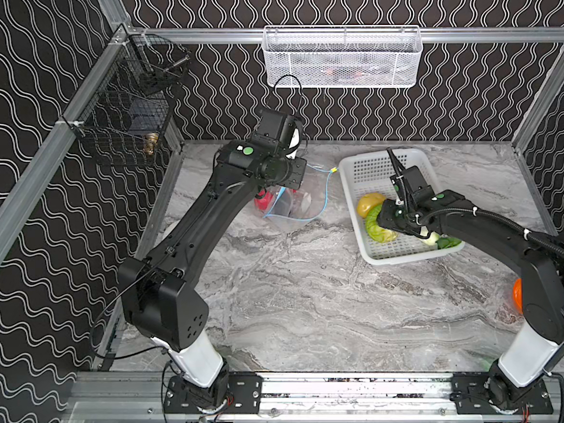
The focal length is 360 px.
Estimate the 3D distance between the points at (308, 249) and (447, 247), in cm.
36.3
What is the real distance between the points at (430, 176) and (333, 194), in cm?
29.0
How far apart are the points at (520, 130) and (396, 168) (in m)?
0.721
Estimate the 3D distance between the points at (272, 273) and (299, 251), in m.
0.092
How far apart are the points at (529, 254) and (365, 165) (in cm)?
61.6
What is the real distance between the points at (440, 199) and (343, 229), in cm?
39.3
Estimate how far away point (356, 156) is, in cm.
105.9
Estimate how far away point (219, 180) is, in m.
0.530
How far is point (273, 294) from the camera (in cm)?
90.1
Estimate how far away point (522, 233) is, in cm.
51.9
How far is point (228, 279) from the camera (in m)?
0.926
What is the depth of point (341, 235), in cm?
100.4
